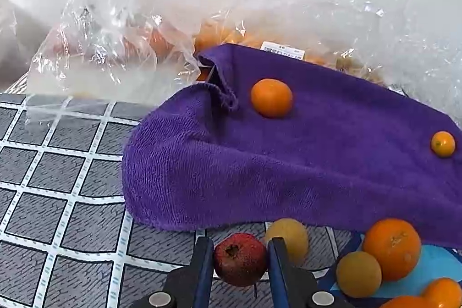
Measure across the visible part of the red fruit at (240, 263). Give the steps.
Actual span ≈ 2.2 cm
Opposite edges: (240, 233), (240, 286)
Span in the image = 286 - 233 = 53 px
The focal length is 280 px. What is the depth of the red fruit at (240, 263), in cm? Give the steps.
Distance from the camera = focal length * actual span / span in the image = 280 * 2.2 / 53 = 11.6 cm
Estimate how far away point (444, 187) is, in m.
0.233
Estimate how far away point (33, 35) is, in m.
0.385
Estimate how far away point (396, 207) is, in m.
0.164
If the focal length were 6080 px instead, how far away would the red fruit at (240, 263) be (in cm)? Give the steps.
Distance from the camera = focal length * actual span / span in the image = 6080 * 2.2 / 53 = 252.4 cm
